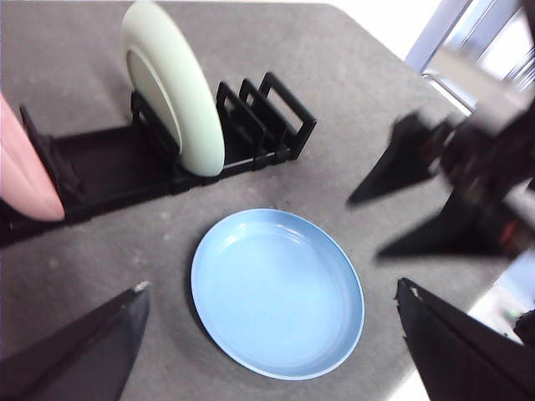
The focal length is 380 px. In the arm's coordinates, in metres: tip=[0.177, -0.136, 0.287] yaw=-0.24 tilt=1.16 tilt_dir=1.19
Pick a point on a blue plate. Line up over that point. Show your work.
Blue plate: at (277, 333)
Going straight down, the gripper lands: below the picture
Offset right in the picture: about 0.084 m
Offset up in the picture: about 0.117 m
Picture right, in the arm's axes = (cos(yaw), sin(yaw)) = (cos(-0.24), sin(-0.24)) = (0.971, -0.238)
Picture up, in the arm's axes = (-sin(yaw), cos(yaw)) = (0.238, 0.971)
Move = offset right * picture right + offset up * picture up = 0.084 * (0.971, -0.238) + 0.117 * (0.238, 0.971) = (0.109, 0.094) m
Target = tip + move = (0.177, -0.136) + (0.109, 0.094) = (0.286, -0.042) m
Length of the move = sqrt(0.109^2 + 0.094^2) = 0.144 m
Already lined up (within 0.02 m)? 0.144 >= 0.02, so no
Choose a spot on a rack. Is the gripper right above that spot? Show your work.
Rack: at (100, 166)
Going straight down, the gripper lands: below the picture
Offset right in the picture: about -0.142 m
Offset up in the picture: about 0.287 m
Picture right, in the arm's axes = (cos(yaw), sin(yaw)) = (cos(-0.24), sin(-0.24)) = (0.971, -0.238)
Picture up, in the arm's axes = (-sin(yaw), cos(yaw)) = (0.238, 0.971)
Move = offset right * picture right + offset up * picture up = -0.142 * (0.971, -0.238) + 0.287 * (0.238, 0.971) = (-0.070, 0.312) m
Target = tip + move = (0.177, -0.136) + (-0.070, 0.312) = (0.107, 0.176) m
Length of the move = sqrt((-0.070)^2 + 0.312^2) = 0.320 m
Lined up (within 0.02 m)? 0.320 >= 0.02, so no
